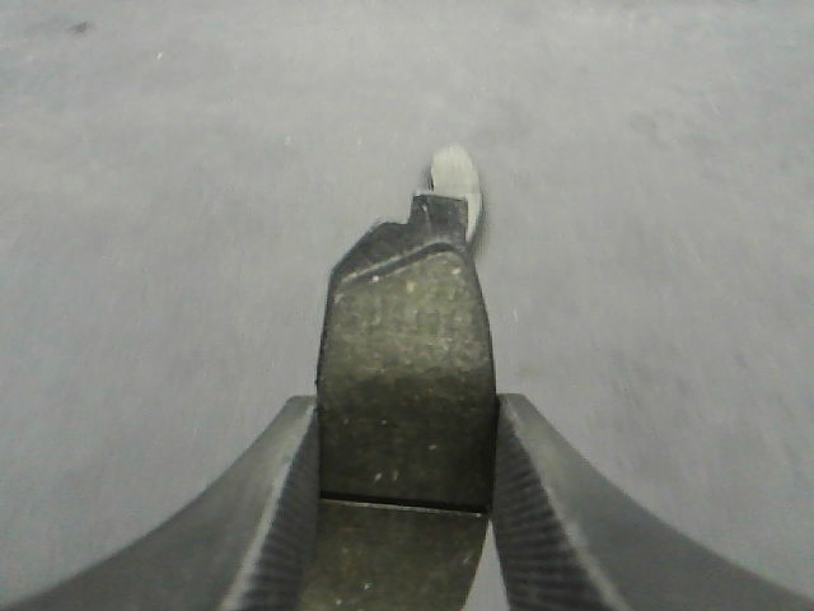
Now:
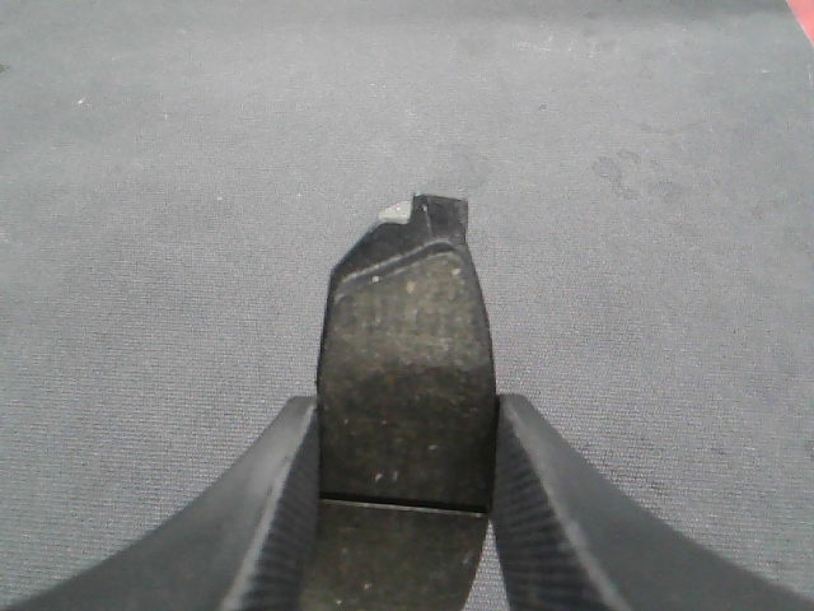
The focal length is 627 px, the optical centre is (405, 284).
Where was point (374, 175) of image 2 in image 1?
[428, 124]
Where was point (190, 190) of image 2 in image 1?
[261, 132]
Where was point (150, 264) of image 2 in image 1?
[228, 193]
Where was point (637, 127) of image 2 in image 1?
[672, 89]
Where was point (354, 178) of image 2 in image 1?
[409, 127]
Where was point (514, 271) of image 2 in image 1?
[556, 208]
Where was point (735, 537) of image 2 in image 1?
[751, 427]
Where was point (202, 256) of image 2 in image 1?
[274, 188]
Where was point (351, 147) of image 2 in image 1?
[406, 100]
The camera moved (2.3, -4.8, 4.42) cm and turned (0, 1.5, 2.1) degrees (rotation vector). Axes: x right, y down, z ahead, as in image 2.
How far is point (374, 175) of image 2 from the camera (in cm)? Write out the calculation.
In image 1: (428, 124)
Lens distortion: small
With the camera's turn undone = (428, 124) rotated by (0, -1.5, -2.1) degrees = (406, 124)
Parallax in y = 124 − 175 = -51 px
Pixels from centre = 124 − 284 = -160 px
Depth = (focal length × move down − pixels from centre × move ahead) / parallax = (627 × (-4.8) − (-160) × 4.42) / (-51) = (-3009.6 − (-707.2)) / (-51) = -2302.4 / (-51) = 45.1 cm
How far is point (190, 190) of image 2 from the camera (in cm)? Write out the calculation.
In image 1: (261, 132)
Lens distortion: small
With the camera's turn undone = (261, 132) rotated by (0, -1.5, -2.1) degrees = (238, 137)
Parallax in y = 137 − 190 = -53 px
Pixels from centre = 137 − 284 = -147 px
Depth = (focal length × move down − pixels from centre × move ahead) / parallax = (627 × (-4.8) − (-147) × 4.42) / (-53) = (-3009.6 − (-649.74)) / (-53) = -2359.86 / (-53) = 44.5 cm
